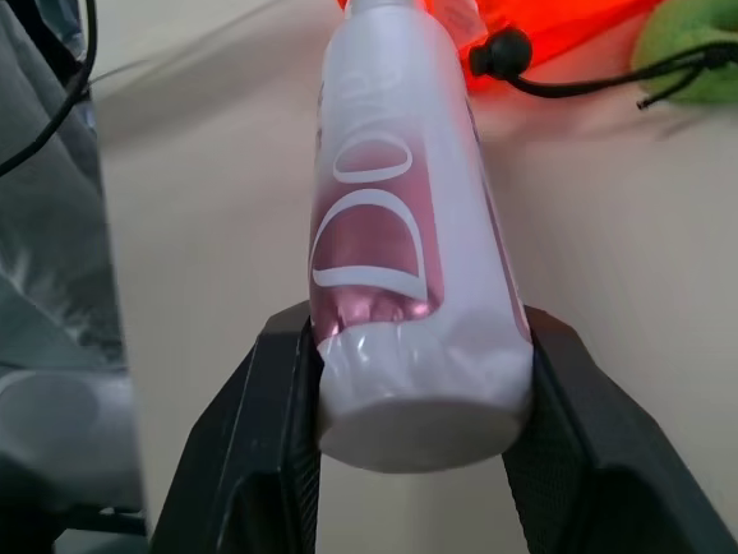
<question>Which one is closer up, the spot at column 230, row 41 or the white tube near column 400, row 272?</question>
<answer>the white tube near column 400, row 272</answer>
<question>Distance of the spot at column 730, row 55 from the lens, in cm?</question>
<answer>~17.4 cm</answer>
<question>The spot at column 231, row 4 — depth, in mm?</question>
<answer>~326 mm</answer>
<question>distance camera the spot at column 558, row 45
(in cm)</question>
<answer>~20.1 cm</answer>
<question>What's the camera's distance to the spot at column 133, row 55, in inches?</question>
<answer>~12.4 in</answer>
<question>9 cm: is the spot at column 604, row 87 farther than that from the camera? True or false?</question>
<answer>true</answer>
